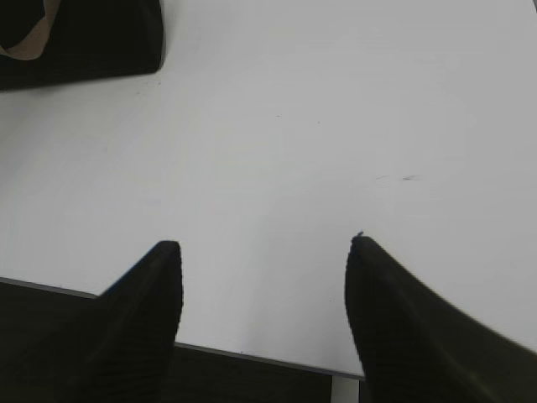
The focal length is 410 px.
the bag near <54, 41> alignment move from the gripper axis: left: 20.2 centimeters; up: 3.4 centimeters
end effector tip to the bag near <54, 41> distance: 39.5 centimeters
